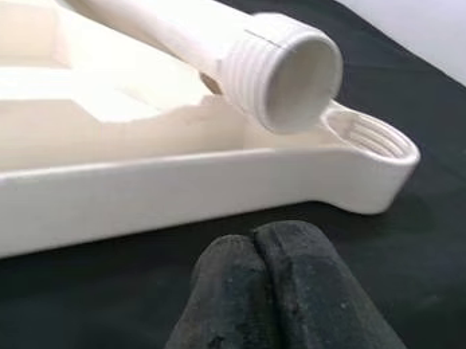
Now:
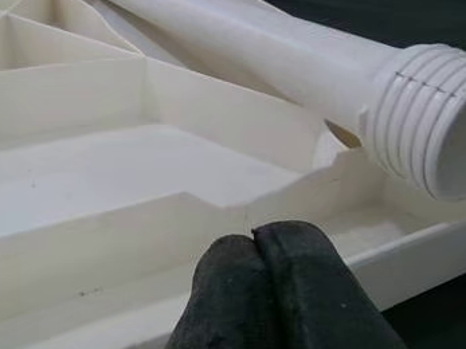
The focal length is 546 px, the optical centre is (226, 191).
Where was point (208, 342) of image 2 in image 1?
on the gripper
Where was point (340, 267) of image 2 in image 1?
on the gripper
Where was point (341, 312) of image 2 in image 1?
on the gripper
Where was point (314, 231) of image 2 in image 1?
on the gripper
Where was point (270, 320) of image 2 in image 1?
on the gripper
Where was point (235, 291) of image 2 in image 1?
on the gripper
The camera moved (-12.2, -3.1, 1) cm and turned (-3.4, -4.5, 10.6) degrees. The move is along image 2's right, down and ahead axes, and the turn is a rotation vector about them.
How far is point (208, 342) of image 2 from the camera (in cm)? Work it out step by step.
Same point in image 1: it moves with the camera, so can't triangulate
Depth ≈ 6.4 cm
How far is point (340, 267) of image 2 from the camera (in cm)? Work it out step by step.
Same point in image 1: it moves with the camera, so can't triangulate
Depth ≈ 7.7 cm
